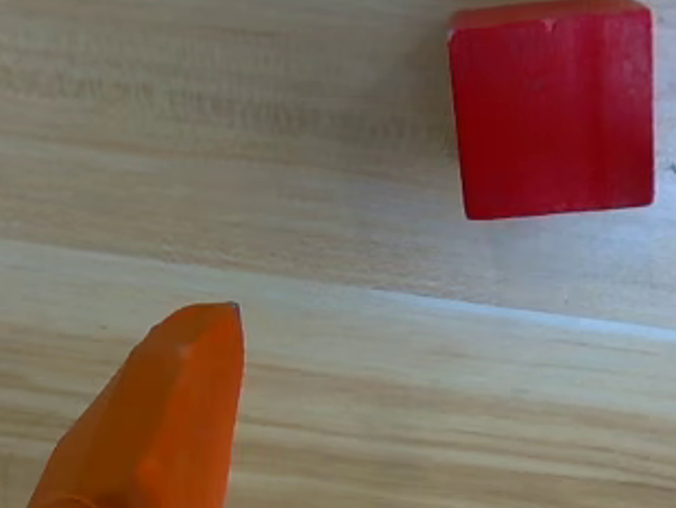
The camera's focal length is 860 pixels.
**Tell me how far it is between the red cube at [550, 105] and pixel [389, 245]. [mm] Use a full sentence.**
distance from the red cube at [550, 105] to pixel [389, 245] is roughly 71mm

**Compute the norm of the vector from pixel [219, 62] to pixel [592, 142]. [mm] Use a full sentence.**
distance from pixel [219, 62] to pixel [592, 142] is roughly 96mm

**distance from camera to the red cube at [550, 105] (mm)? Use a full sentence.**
From the lens, the red cube at [550, 105] is about 169mm away.

